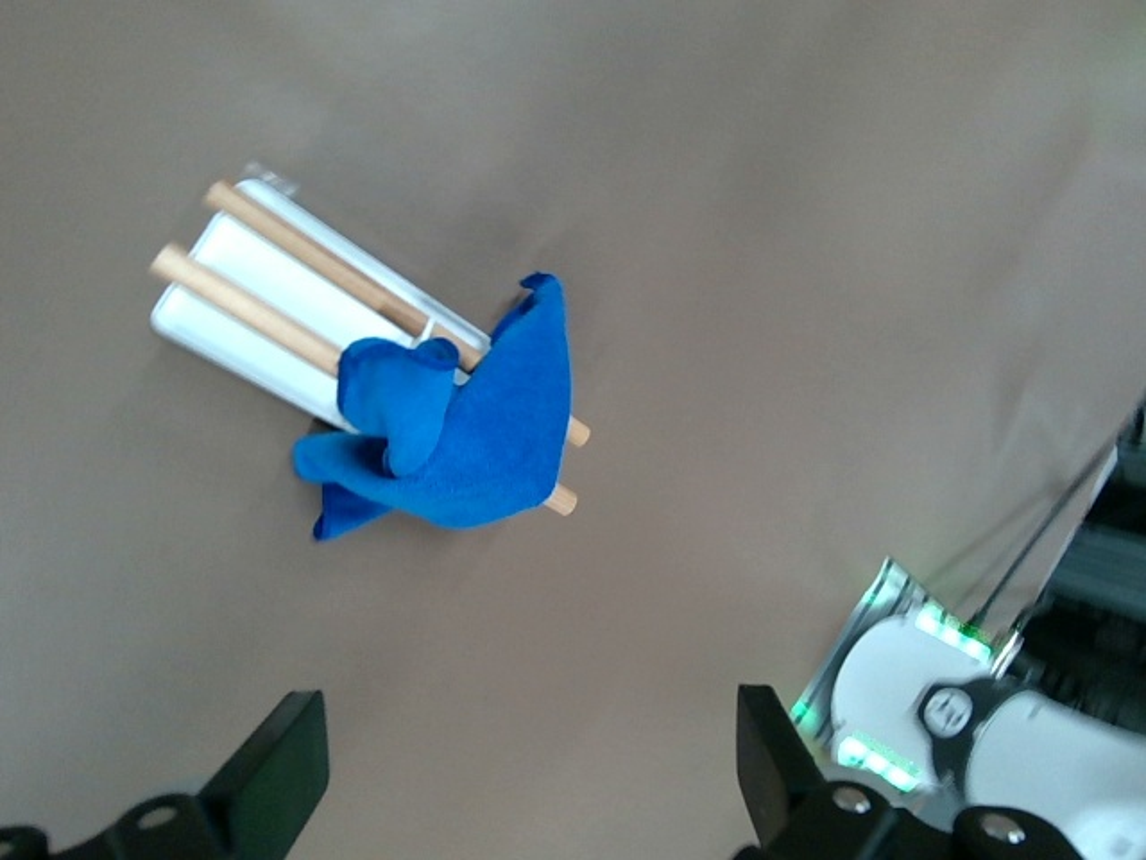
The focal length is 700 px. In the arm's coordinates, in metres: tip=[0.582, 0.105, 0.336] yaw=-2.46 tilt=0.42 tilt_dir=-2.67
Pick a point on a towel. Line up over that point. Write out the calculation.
Towel: at (452, 455)
Where the gripper would land: (386, 490)
Error right in the picture ~ 0.031 m
Error up in the picture ~ 0.020 m
Picture right, in the arm's axes = (cos(yaw), sin(yaw)) = (cos(-2.46), sin(-2.46)) = (-0.777, -0.630)
Picture up, in the arm's axes = (-sin(yaw), cos(yaw)) = (0.630, -0.777)
Move = error right * picture right + error up * picture up = 0.031 * (-0.777, -0.630) + 0.020 * (0.630, -0.777) = (-0.011, -0.035) m
Target = tip + move = (0.582, 0.105) + (-0.011, -0.035) = (0.571, 0.070) m
Length of the move = sqrt((-0.011)**2 + (-0.035)**2) = 0.037 m
Already lined up (within 0.02 m)? 0.037 >= 0.02, so no
